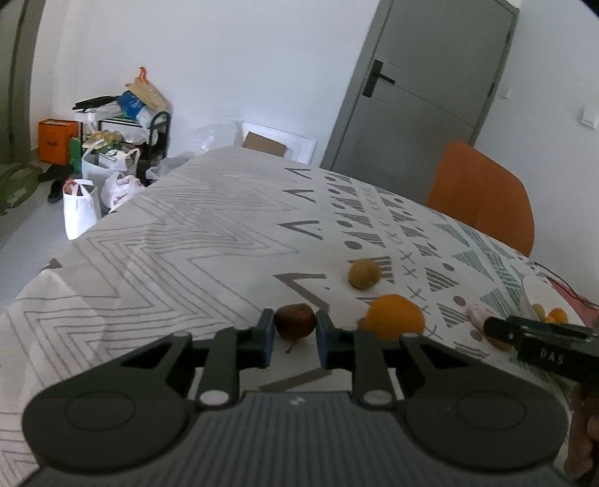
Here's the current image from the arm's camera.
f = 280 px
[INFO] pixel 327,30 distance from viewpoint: 1.193 m
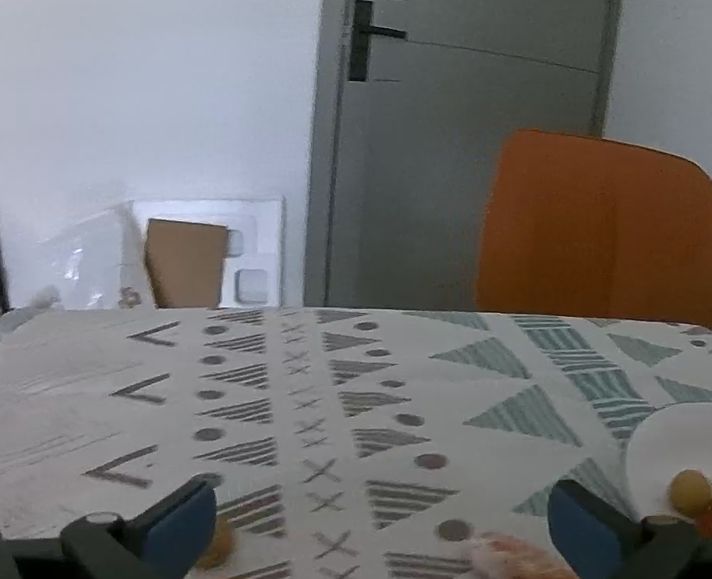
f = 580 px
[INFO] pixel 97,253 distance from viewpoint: 1.493 m
